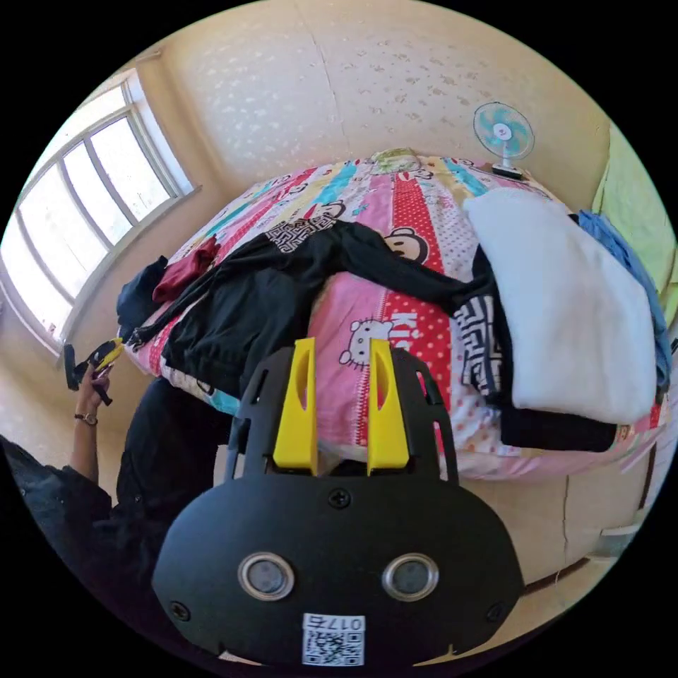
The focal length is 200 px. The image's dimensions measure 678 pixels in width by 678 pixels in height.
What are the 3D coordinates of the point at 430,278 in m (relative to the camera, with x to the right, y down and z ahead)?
(0.134, -0.098, 0.259)

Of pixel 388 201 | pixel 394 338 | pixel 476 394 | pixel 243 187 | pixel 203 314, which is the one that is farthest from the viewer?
pixel 243 187

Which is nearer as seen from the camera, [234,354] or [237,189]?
[234,354]

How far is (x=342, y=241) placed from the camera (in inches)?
14.62

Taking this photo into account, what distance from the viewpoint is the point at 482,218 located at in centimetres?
18.9

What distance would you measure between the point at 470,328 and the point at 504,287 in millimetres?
59

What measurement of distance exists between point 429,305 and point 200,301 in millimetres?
476

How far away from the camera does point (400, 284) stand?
282mm

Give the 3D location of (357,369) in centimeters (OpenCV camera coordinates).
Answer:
(2.3, 2.7, 23.9)

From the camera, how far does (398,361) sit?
0.10m

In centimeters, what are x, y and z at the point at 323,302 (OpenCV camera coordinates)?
(-2.4, -7.1, 31.5)

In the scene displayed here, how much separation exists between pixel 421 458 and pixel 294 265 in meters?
0.41

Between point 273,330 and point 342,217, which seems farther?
point 342,217

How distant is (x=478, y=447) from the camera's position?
0.16 m

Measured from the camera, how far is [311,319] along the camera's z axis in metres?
0.30

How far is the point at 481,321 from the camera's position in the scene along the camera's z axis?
180 millimetres

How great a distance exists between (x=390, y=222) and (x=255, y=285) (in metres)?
0.35

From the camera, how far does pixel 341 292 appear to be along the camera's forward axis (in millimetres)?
321

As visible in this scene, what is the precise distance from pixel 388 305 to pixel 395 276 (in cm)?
5.1

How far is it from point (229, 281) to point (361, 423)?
0.42m

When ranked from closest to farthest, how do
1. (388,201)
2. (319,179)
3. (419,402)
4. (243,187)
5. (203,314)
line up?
(419,402) < (203,314) < (388,201) < (319,179) < (243,187)

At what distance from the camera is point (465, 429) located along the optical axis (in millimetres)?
173

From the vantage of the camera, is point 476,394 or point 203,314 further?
point 203,314
